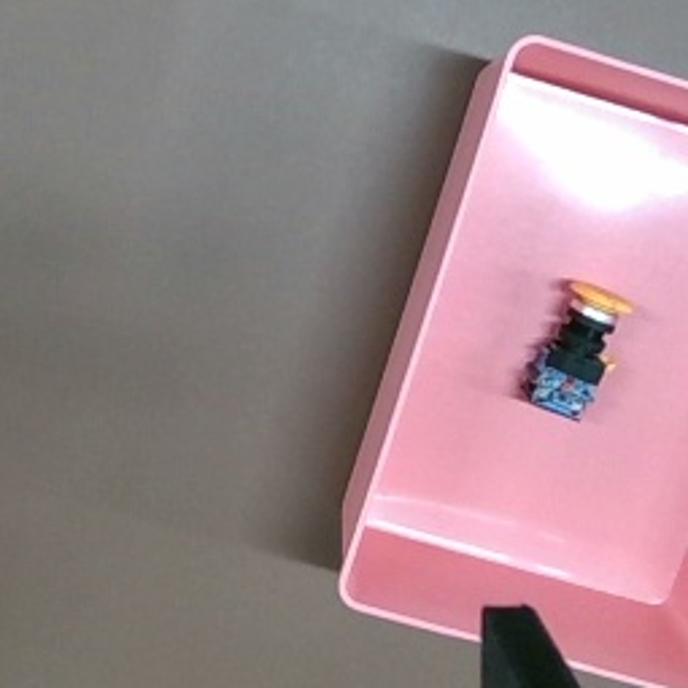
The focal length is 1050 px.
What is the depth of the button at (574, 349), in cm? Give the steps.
Real span ≈ 7.9 cm
Opposite edges: (549, 412), (598, 289)
Span in the image = √((598 - 549)² + (412 - 289)²) = 132 px
Distance = focal length · real span / span in the image = 1050 · 7.9 / 132 = 62.8 cm
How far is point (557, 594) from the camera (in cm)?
64.4
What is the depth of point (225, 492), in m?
0.663
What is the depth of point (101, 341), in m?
0.651
